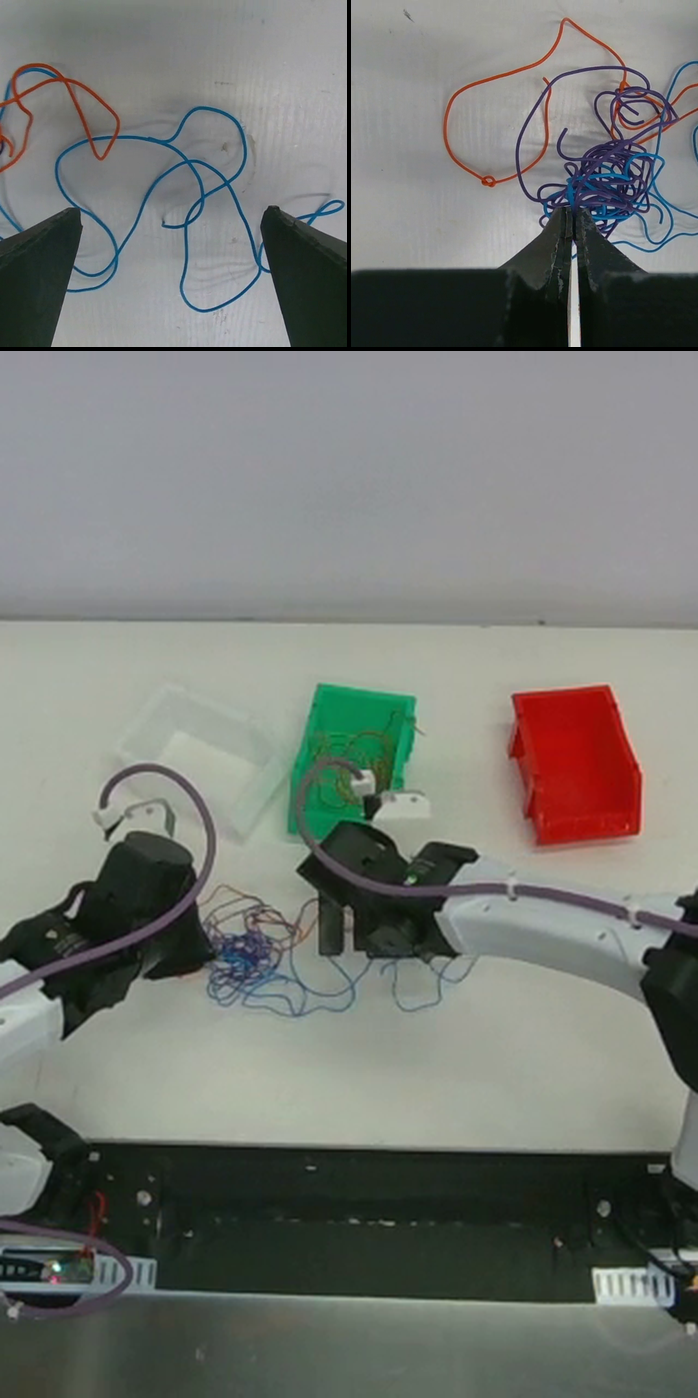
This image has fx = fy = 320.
### What's the distance to the point at (657,174) from the camera position? Report lengths in cm. Answer in a sentence.
The point at (657,174) sits 23.2cm from the camera.

### Estimate the distance from the camera to the point at (370,152). Report lengths in cm. Answer in a sentence.
The depth of the point at (370,152) is 20.9cm.

### Tell me the distance between the camera and the point at (356,126). Report lengths in cm. Answer in a sentence.
The estimated depth of the point at (356,126) from the camera is 20.6cm.

